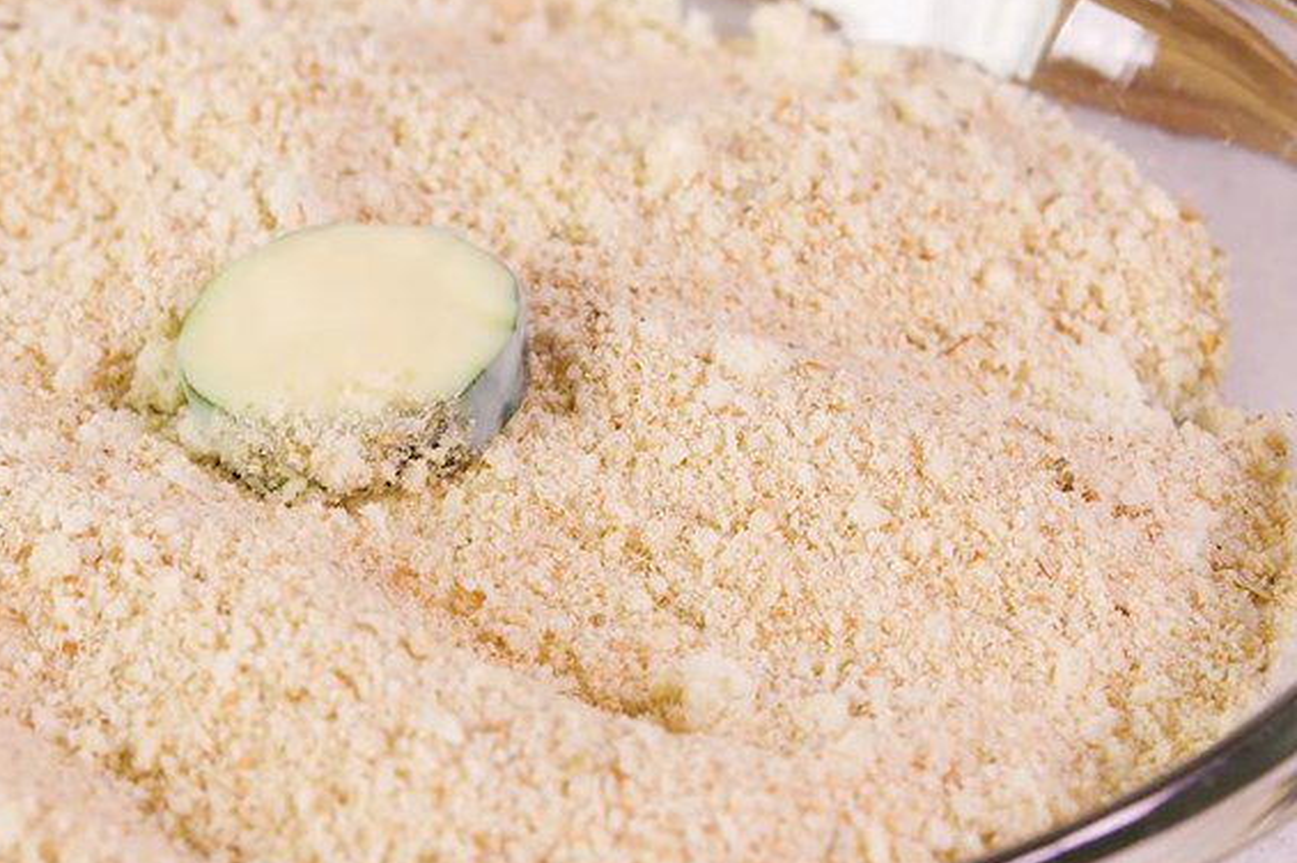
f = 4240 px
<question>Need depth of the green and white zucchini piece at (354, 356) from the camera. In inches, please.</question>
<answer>21.3 inches</answer>
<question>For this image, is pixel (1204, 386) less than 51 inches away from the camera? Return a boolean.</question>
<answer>True</answer>
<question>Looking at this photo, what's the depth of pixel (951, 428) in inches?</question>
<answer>21.3 inches</answer>
